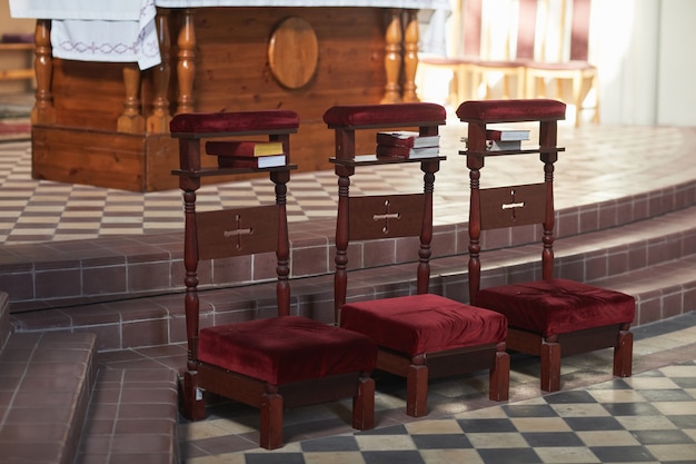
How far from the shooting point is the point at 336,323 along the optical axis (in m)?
5.24

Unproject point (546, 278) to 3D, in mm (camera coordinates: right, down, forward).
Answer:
(907, 213, 5715)

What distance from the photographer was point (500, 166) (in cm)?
873

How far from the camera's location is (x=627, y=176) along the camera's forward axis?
830cm

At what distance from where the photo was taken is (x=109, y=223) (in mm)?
6254

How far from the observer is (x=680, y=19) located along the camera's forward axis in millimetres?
11781

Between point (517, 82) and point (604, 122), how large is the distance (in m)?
0.98

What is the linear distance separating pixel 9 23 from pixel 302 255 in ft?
29.3

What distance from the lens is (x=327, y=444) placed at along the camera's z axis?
4.57 m

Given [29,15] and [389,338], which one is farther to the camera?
[29,15]

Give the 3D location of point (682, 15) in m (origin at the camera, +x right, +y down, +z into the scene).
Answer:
(3.14, -2.04, 11.77)

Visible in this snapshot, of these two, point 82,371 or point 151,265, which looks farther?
point 151,265

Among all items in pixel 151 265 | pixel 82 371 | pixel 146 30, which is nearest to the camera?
pixel 82 371

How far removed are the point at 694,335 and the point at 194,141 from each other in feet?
9.85

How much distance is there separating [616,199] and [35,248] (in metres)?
3.50

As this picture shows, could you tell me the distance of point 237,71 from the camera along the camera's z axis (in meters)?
7.86

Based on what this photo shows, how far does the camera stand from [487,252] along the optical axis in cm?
659

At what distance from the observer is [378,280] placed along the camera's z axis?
5.86 meters

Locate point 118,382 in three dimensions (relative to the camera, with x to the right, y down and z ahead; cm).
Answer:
(-87, 57, 473)

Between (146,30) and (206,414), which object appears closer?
(206,414)

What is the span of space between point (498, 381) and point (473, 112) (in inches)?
46.0

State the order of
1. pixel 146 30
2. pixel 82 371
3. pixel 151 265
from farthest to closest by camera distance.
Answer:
pixel 146 30
pixel 151 265
pixel 82 371

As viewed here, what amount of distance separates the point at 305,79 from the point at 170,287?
10.2 ft
